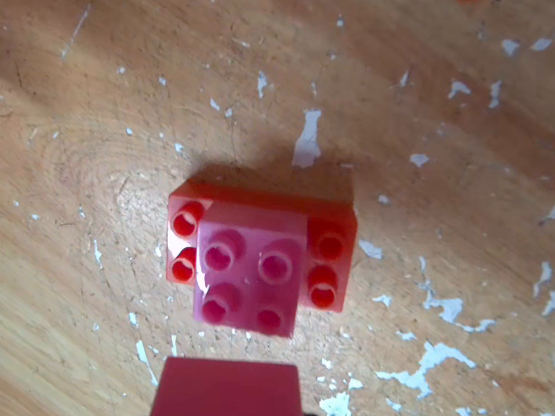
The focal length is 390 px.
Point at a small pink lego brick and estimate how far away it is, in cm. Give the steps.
Pixel: (251, 241)
Edge pixels: (195, 261), (301, 276)
Size in the image = sqrt((301 - 195)^2 + (276 - 261)^2) = 107 px
Real size ≈ 3.1 cm
Distance from the camera = focal length * real size / size in the image = 390 * 3.1 / 107 = 11.3 cm
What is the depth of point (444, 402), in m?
0.158
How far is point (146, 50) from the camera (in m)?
0.143
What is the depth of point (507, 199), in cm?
13.2
